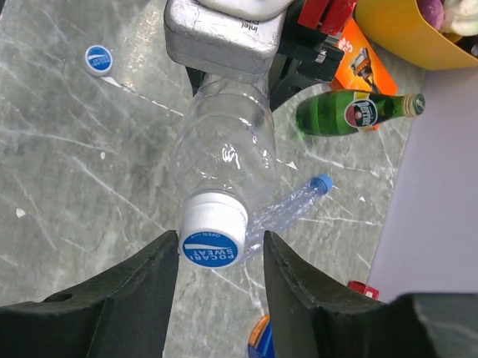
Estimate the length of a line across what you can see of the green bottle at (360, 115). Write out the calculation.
Actual size: about 5.2 cm
Edges: (360, 91), (360, 130)
Size in the image = 130 - 91 = 39 px
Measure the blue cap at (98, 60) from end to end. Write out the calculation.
Actual size: about 3.2 cm
Edges: (98, 45), (98, 76)
Size in the image = 76 - 45 = 31 px
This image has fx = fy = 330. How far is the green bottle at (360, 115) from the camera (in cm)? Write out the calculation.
Distance from the camera = focal length * actual size / size in the image = 330 * 5.2 / 39 = 44.0 cm
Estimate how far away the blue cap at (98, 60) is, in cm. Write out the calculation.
Distance from the camera = focal length * actual size / size in the image = 330 * 3.2 / 31 = 34.1 cm
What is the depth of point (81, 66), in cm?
36.5
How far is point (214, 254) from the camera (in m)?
0.146
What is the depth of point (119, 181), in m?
0.401
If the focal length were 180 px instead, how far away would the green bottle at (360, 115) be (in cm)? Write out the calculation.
Distance from the camera = focal length * actual size / size in the image = 180 * 5.2 / 39 = 24.0 cm
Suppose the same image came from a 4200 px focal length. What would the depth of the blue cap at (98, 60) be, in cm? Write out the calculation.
Distance from the camera = focal length * actual size / size in the image = 4200 * 3.2 / 31 = 433.5 cm
